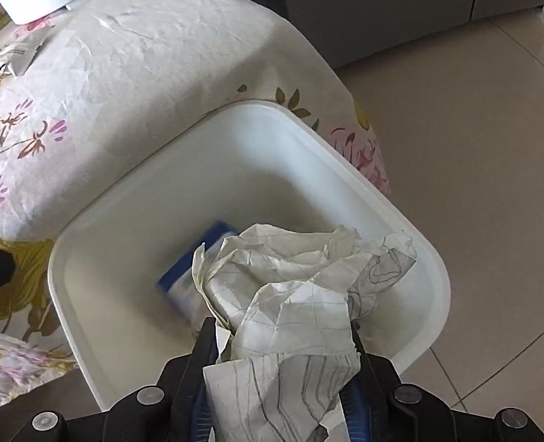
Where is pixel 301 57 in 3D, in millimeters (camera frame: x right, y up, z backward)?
(22, 123, -253)

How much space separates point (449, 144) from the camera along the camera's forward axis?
1.691 ft

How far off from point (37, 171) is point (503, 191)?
0.58m

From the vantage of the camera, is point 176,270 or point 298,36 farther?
point 176,270

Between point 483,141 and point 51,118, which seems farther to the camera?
point 483,141

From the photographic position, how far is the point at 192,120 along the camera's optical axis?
0.796 feet

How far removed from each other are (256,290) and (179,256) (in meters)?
0.27

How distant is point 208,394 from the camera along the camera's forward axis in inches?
3.24

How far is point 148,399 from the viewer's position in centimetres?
7.3

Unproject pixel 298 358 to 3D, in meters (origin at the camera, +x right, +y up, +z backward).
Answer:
(0.006, -0.033, -0.082)

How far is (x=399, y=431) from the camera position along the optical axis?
6.6 centimetres

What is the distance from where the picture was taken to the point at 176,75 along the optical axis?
229 mm

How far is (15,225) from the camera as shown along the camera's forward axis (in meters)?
0.20

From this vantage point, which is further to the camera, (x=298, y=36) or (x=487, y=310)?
(x=487, y=310)

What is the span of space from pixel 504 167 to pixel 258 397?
565 millimetres

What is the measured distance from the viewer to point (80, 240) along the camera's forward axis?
256mm

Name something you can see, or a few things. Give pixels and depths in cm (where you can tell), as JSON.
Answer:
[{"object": "bin", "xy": [90, 269], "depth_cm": 27.1}, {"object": "carton", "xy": [189, 275]}]

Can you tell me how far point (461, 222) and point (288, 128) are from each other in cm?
33.5
